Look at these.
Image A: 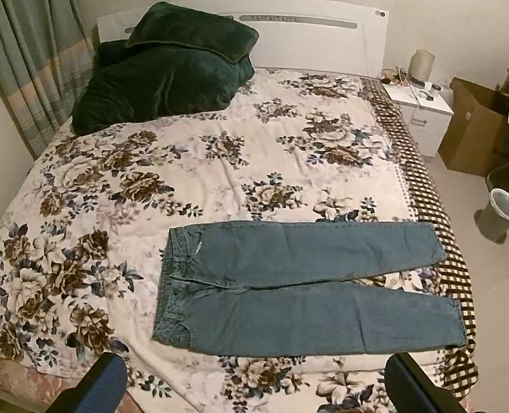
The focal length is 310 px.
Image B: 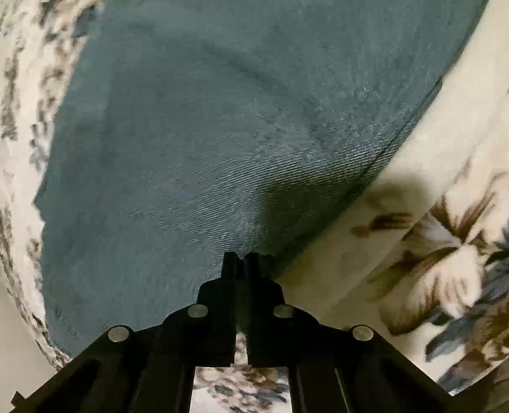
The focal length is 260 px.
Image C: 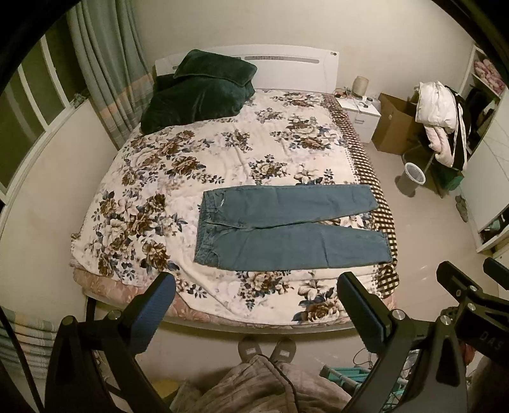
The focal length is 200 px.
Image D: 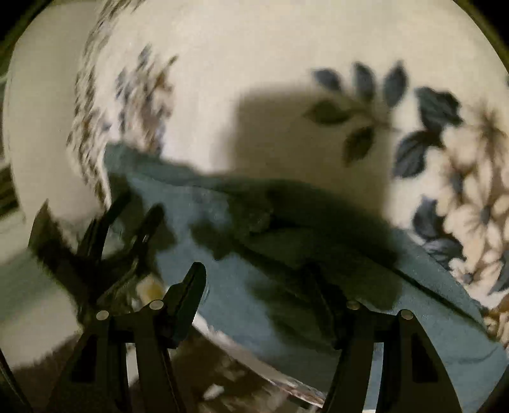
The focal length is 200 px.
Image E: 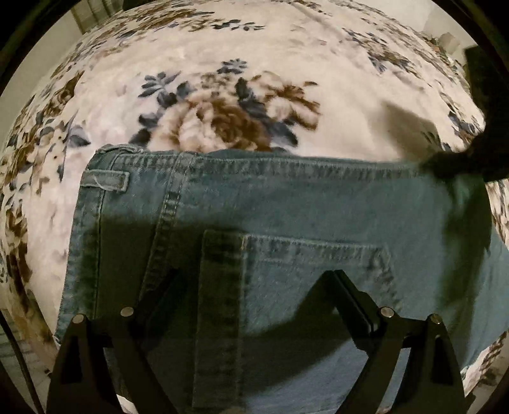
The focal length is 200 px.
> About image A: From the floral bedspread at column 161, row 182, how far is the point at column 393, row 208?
0.78 m
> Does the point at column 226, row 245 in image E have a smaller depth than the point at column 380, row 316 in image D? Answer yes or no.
no
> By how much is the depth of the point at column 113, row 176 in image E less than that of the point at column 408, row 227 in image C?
1.16 m
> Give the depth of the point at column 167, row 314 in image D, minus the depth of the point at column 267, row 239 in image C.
-0.69 m
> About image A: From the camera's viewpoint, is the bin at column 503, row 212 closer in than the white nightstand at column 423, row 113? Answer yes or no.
yes
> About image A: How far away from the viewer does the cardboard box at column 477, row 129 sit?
1.55 m
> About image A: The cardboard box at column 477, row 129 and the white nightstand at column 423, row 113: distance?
0.40 m
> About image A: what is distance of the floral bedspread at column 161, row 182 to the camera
1.04 m
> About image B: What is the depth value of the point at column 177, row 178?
0.11 m
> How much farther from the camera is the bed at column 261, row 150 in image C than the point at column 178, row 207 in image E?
0.93 m
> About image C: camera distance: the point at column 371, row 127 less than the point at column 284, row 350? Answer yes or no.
no
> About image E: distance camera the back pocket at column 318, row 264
0.11 m
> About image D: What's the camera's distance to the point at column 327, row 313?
0.07 m
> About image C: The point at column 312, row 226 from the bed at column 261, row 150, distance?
0.52 m
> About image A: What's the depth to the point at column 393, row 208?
0.96 m
